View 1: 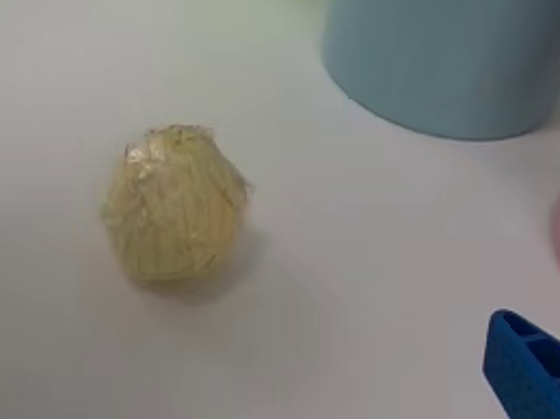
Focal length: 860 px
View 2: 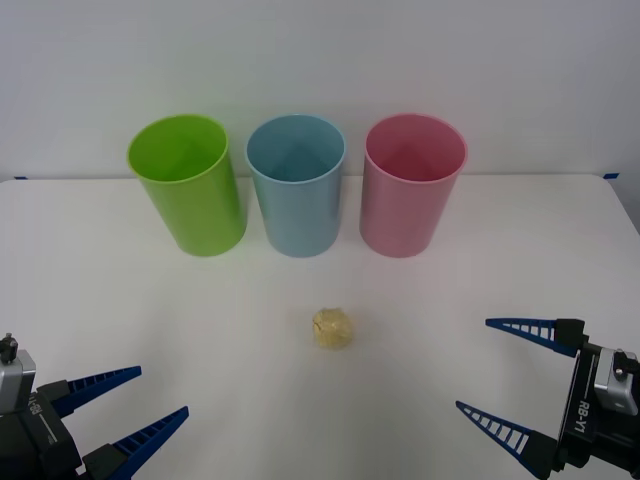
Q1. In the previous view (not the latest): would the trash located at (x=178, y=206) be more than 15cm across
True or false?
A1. False

